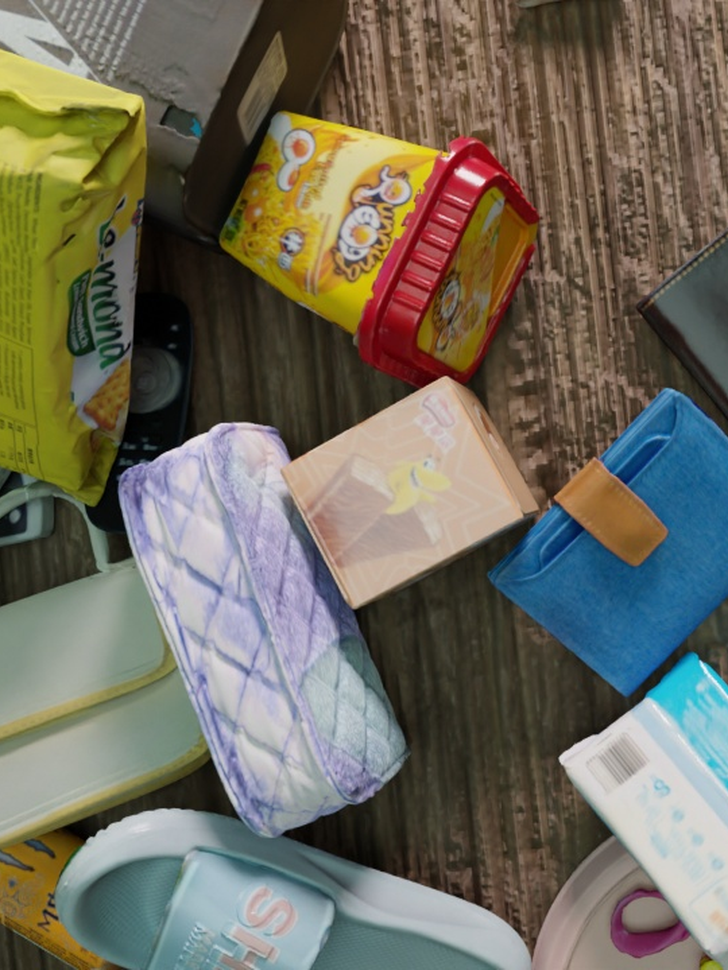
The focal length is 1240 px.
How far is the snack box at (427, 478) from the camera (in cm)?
62.0
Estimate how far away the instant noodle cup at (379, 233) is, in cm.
62.1
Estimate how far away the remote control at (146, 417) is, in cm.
67.6
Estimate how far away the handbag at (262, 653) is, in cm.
61.3
